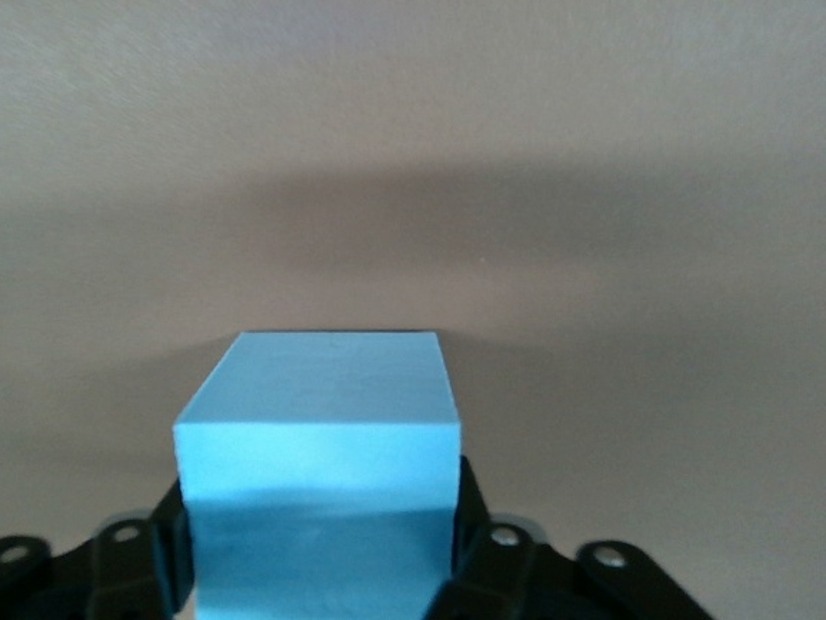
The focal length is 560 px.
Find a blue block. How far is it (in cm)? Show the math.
Pixel: (319, 437)
Edges: (180, 475), (458, 475)
Span in the image = 458 - 180 = 278 px
True span: about 6.1 cm
Distance from the camera = focal length * true span / span in the image = 560 * 6.1 / 278 = 12.3 cm
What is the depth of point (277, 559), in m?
0.126
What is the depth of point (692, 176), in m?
0.164
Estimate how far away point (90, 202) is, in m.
0.158
